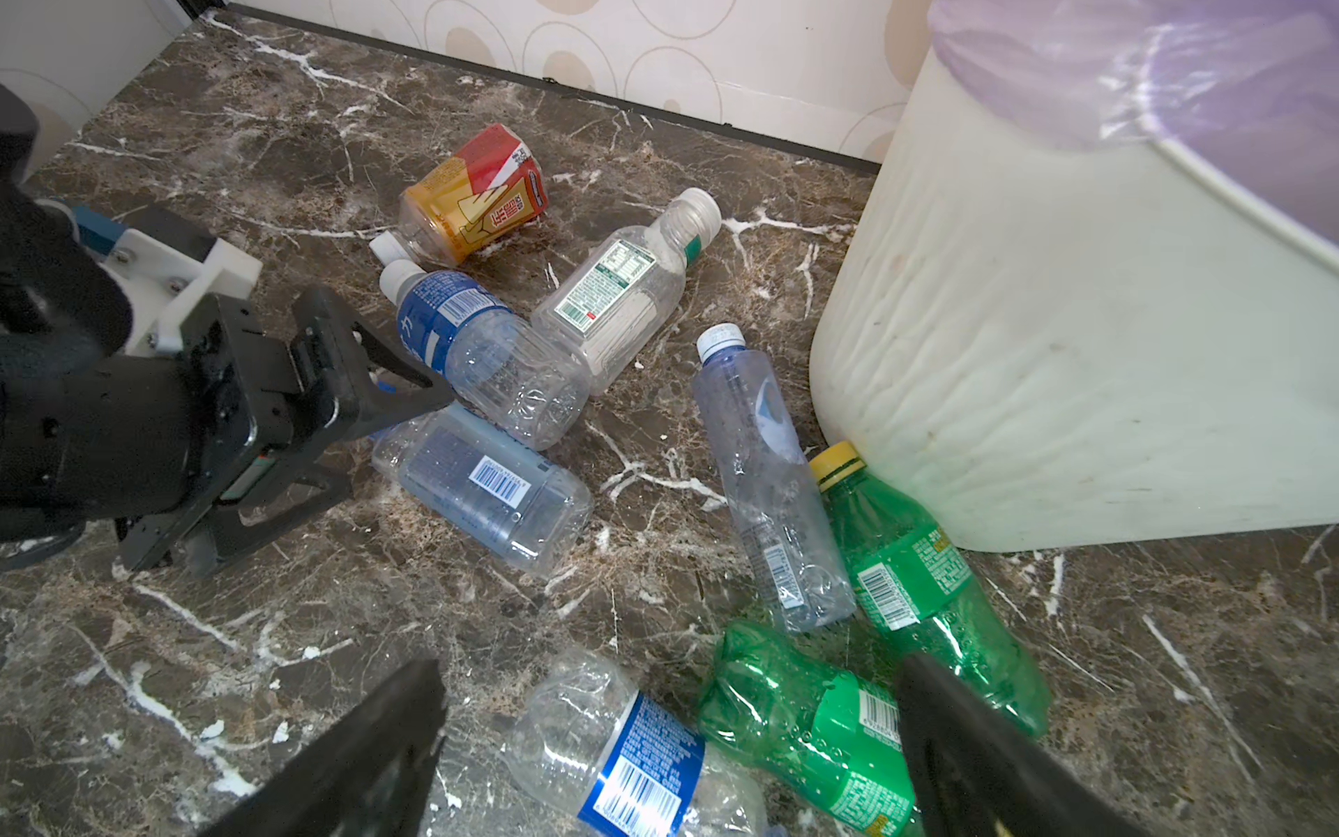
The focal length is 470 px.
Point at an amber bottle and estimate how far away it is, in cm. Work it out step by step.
Location: (471, 196)
Edges: (397, 259), (532, 156)
Apparent size = sqrt((532 - 397)^2 + (259 - 156)^2) = 170 px
Physical size: about 12.2 cm
Depth = focal length * physical size / apparent size = 470 * 12.2 / 170 = 33.7 cm
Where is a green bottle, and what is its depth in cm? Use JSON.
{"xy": [804, 717], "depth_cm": 22.6}
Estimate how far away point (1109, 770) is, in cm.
26.6
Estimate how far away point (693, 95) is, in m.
0.464
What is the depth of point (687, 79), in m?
0.455
